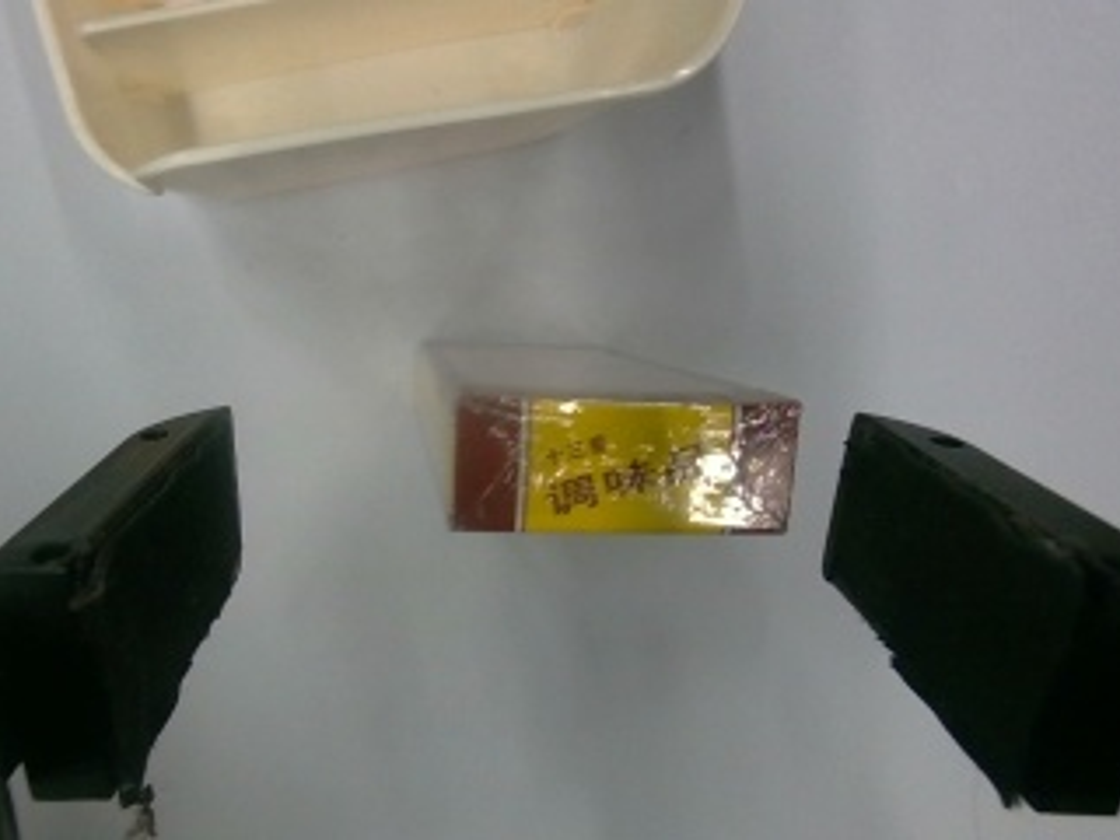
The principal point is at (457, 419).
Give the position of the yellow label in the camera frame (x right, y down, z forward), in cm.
(2.9, 0.7, 12.6)
